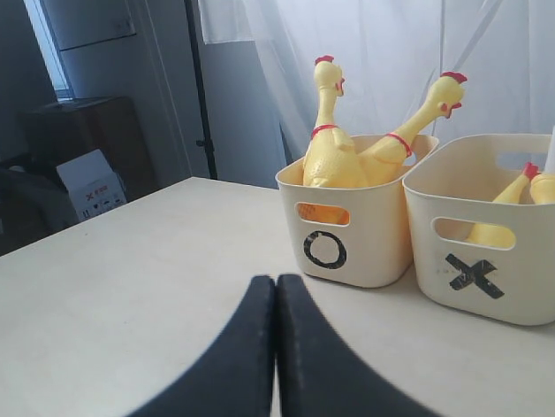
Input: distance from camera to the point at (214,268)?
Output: About 68.3 centimetres.
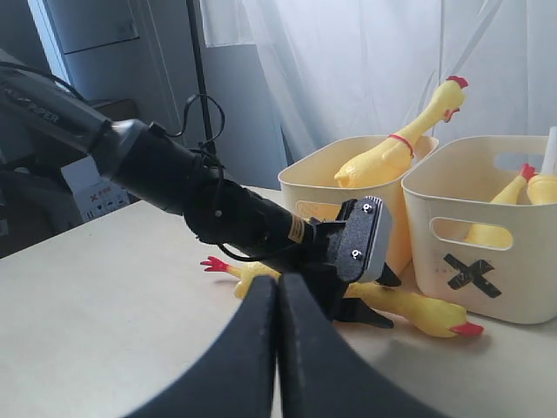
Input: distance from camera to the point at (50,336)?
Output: About 57.8 centimetres.
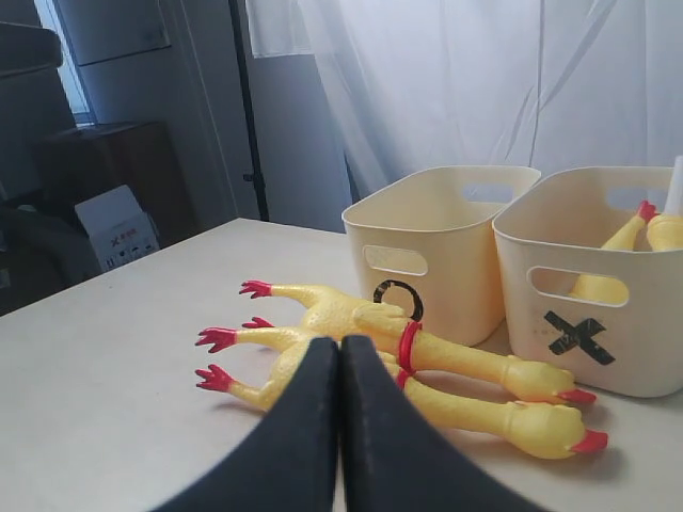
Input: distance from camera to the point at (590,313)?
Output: About 44.4 centimetres.
